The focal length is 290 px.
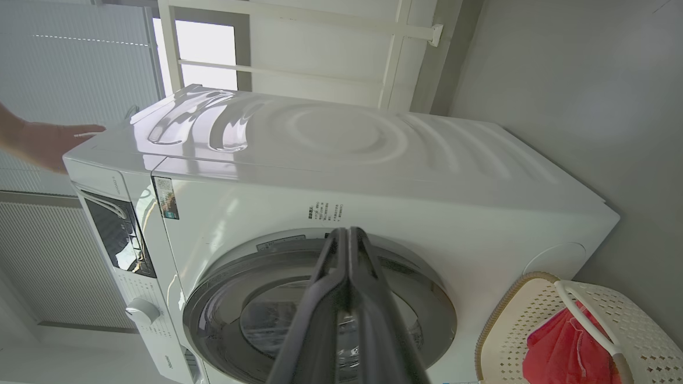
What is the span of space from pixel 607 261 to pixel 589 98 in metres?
0.303

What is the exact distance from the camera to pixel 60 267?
1895 millimetres

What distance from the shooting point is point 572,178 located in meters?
0.534

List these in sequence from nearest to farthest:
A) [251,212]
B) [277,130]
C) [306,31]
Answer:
[251,212], [277,130], [306,31]

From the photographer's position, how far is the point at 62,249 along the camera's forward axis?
1.815 meters

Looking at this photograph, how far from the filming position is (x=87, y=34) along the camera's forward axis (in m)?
1.296

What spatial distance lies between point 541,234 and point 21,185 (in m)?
2.535

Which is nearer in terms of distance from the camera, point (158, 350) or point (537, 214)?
point (537, 214)

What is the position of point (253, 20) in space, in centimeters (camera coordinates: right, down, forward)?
(-37.9, -73.2, 125.8)

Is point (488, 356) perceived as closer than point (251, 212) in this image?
No

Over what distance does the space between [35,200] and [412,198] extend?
2.325m

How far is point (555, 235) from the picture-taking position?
0.435 metres

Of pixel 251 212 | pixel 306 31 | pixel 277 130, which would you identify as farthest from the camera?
pixel 306 31

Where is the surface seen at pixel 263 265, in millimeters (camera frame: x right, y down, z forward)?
(-111, 104, 398)

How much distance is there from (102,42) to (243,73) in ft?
2.181

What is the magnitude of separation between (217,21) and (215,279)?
125.3cm

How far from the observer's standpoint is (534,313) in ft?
1.610

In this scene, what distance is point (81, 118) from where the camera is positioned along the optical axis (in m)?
1.428

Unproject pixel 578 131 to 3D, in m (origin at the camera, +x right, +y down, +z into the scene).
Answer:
(0.458, -0.116, 0.553)

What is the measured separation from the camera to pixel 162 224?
39.7cm

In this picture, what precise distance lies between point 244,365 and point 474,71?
107.5 centimetres

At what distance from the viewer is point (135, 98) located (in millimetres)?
1444

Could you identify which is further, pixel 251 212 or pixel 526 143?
pixel 526 143
